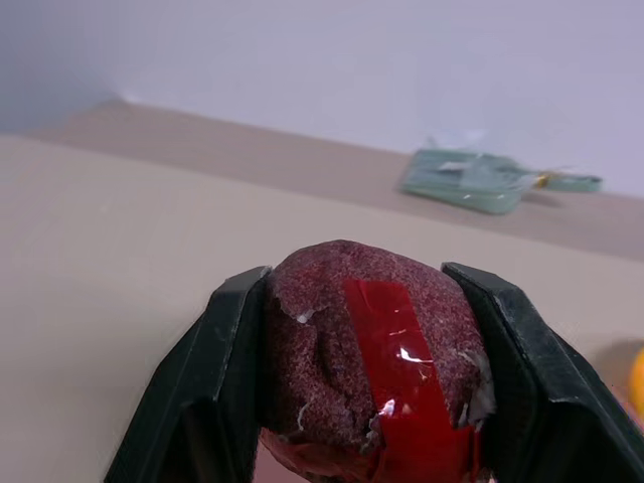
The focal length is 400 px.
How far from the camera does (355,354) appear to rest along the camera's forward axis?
63 mm

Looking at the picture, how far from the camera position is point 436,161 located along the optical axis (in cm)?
48.0

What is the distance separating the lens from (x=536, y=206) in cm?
44.2

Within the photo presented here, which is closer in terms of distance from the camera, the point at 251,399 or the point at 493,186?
the point at 251,399

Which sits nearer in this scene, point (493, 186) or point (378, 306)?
point (378, 306)

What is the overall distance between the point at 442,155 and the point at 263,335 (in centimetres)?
47.0

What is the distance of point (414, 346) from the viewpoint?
64mm

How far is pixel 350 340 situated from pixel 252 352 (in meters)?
0.02

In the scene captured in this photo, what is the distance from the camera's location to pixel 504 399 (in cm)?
6.4

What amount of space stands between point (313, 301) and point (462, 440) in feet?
0.11

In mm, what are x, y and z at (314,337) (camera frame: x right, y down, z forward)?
(-1, 16, 67)

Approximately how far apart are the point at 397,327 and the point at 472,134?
0.50 meters

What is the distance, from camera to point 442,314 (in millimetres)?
72

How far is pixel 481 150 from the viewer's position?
0.51 meters

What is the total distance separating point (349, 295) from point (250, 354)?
0.02 metres

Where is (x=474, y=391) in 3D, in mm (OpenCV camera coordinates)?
(26, 25, 66)

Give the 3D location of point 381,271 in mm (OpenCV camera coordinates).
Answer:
(12, 6, 76)

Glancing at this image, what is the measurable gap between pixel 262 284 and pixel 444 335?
38 mm

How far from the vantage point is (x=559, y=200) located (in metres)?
0.47

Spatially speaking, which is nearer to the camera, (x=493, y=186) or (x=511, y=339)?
(x=511, y=339)

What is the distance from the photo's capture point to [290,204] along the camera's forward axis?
35.0cm
